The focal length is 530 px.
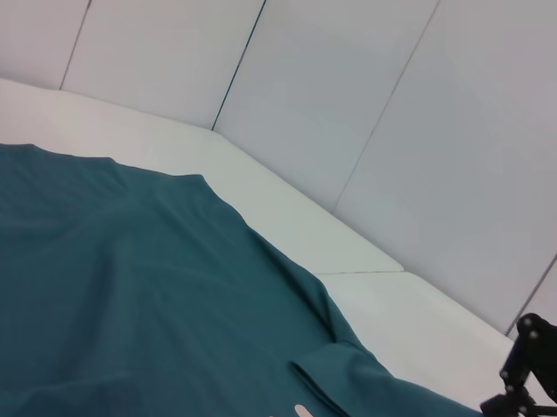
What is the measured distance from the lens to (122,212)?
0.59 metres

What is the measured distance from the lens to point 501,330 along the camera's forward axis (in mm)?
841

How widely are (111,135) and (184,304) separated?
472 millimetres

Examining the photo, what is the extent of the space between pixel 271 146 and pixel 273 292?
61.9 cm

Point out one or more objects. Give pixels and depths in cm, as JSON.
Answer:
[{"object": "white panelled wall", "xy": [349, 103], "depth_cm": 104.0}, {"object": "shirt", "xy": [130, 287], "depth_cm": 46.2}]

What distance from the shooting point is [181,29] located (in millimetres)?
1088

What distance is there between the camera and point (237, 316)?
1.645 feet

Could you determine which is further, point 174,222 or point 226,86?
point 226,86

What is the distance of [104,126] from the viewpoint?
893mm

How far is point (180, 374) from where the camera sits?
1.275 feet

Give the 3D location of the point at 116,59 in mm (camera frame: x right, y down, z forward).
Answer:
(-307, -284, 1021)

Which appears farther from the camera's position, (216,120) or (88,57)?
(216,120)

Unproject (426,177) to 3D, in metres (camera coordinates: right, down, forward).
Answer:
(0.257, -0.055, 0.932)

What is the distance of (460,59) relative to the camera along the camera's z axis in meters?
0.90

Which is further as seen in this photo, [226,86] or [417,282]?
[226,86]

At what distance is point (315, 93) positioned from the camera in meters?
1.09

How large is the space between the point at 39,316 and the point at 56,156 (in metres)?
0.33

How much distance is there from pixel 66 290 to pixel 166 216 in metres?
0.23
